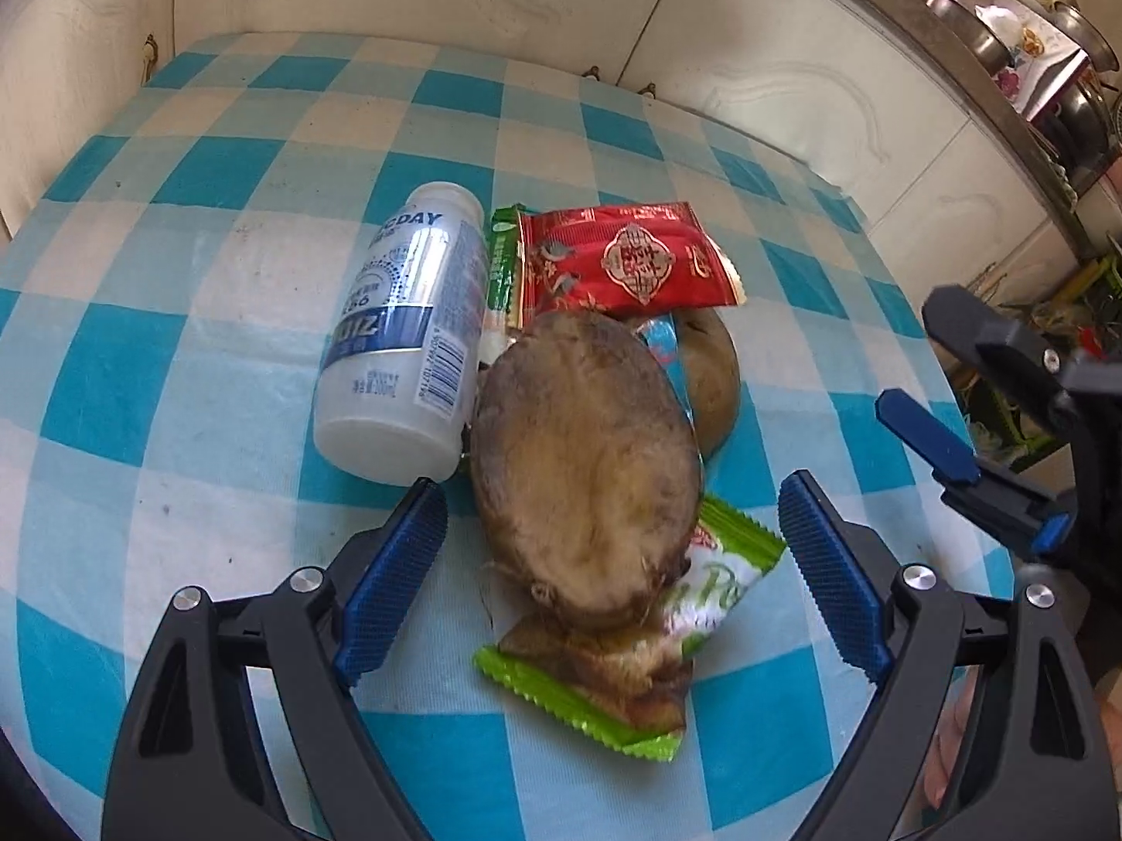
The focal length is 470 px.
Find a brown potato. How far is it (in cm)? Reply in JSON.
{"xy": [586, 464], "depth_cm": 11.5}
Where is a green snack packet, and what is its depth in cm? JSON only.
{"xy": [616, 684], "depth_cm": 9.2}
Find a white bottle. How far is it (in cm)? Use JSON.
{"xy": [397, 383], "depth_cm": 9.6}
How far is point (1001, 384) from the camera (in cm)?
9.1
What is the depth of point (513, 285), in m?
0.157
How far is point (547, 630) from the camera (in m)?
0.100
